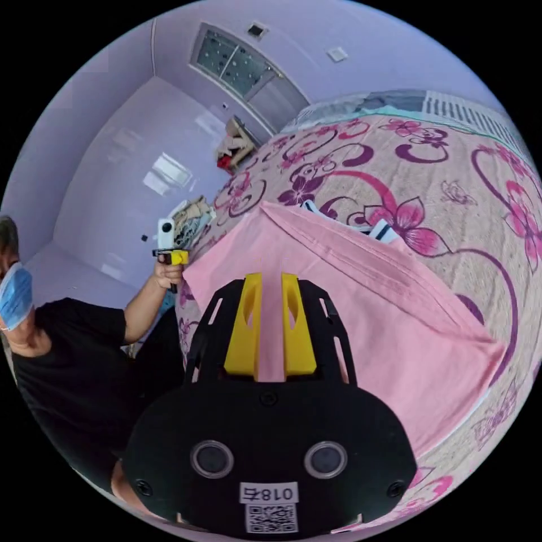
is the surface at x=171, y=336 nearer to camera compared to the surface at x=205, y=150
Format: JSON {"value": true}
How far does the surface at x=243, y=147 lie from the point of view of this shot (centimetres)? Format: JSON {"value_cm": 195.7}
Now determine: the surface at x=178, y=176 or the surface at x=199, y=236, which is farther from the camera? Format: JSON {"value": "surface at x=178, y=176"}
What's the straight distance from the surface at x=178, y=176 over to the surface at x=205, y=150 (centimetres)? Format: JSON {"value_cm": 68.1}
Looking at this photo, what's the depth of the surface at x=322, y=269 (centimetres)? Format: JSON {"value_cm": 25.1}
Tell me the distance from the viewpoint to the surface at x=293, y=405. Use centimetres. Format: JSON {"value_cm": 4.2}
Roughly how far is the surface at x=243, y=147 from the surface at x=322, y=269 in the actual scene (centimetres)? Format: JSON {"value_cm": 267.2}
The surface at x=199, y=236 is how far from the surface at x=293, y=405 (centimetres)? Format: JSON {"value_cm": 86.6}
